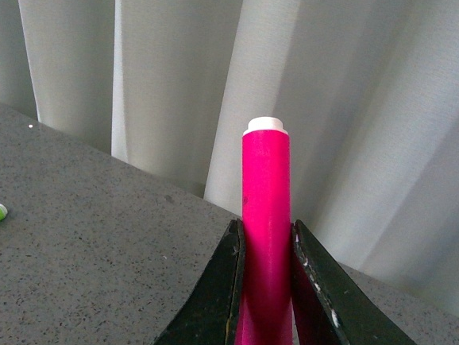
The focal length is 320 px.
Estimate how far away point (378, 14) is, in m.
0.292
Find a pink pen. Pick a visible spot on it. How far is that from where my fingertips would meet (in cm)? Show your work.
Where the fingertips would meet: pixel (255, 230), depth ≈ 10.0 cm
Pink pen: pixel (264, 324), depth ≈ 8.3 cm
Ahead = object depth - fingertip depth = 8.3 - 10.0 = -1.7 cm
Right of the fingertips ≈ 0.1 cm
Down from the fingertips ≈ 2.1 cm
Distance = √(ahead² + right² + down²) = √((-1.7)² + 0.1² + 2.1²) = 2.7 cm
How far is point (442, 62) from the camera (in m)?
0.229
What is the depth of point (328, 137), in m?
0.361
